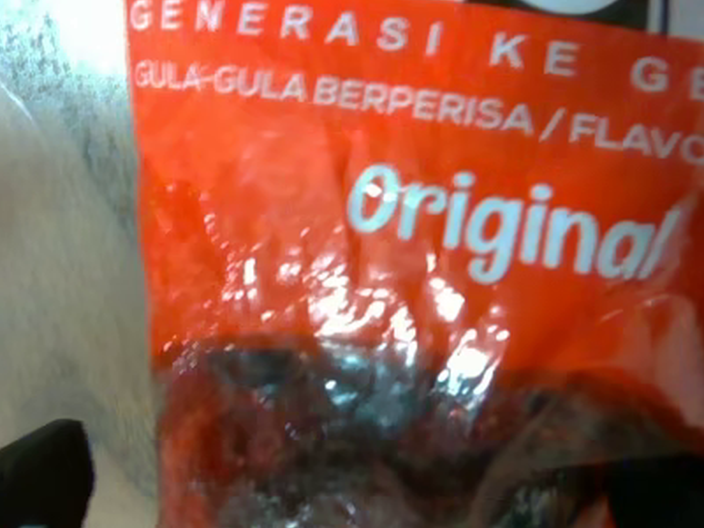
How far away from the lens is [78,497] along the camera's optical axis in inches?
3.67

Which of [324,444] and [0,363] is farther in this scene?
[0,363]

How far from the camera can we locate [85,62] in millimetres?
90

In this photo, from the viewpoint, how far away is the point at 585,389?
70 millimetres

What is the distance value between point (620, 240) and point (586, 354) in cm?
1.4

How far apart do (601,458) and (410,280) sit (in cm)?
3.3

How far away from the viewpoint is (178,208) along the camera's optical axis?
77mm

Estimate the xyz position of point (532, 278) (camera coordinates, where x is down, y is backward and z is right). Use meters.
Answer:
(0.002, -0.068, 0.021)

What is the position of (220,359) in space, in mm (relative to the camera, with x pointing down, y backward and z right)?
(13, -79, -18)

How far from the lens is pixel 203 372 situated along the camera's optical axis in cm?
8.0

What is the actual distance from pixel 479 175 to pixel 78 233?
76 mm

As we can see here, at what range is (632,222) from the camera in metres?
0.066

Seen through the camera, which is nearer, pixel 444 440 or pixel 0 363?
pixel 444 440

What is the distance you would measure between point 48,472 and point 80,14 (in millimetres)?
69

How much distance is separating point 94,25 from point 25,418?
0.299ft

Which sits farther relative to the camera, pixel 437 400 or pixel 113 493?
pixel 113 493

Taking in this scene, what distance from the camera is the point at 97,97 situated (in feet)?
0.304

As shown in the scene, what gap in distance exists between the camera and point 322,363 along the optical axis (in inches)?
2.94

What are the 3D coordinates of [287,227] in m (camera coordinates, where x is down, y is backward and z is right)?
(-0.005, -0.073, -0.008)

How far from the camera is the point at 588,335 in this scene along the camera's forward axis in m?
0.069

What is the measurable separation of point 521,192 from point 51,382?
108 millimetres
